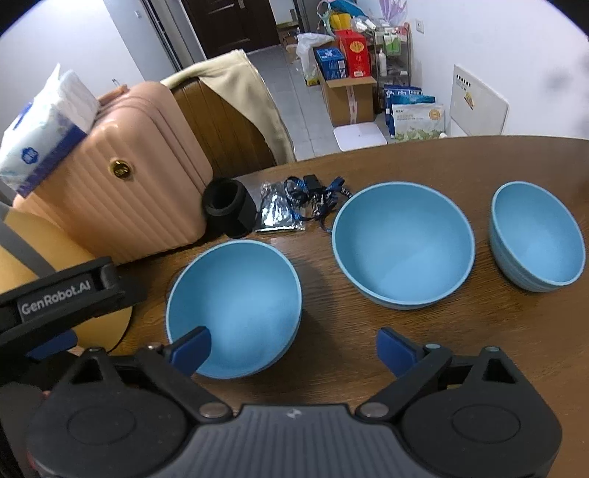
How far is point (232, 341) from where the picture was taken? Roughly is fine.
31 centimetres.
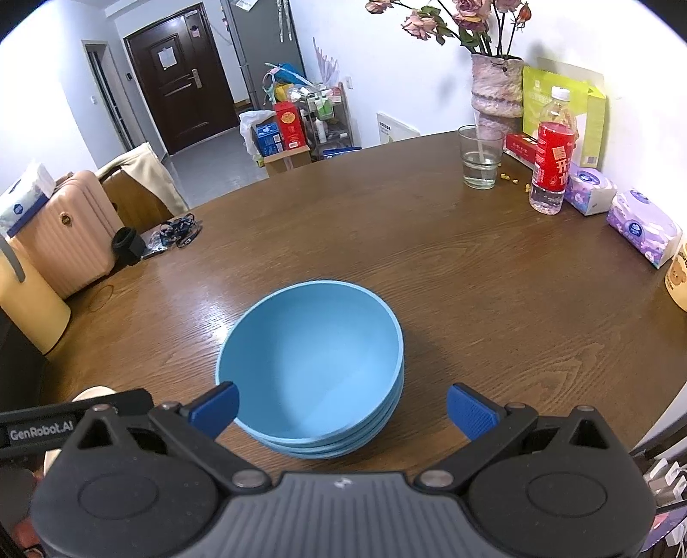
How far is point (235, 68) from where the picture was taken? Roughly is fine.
338 centimetres.
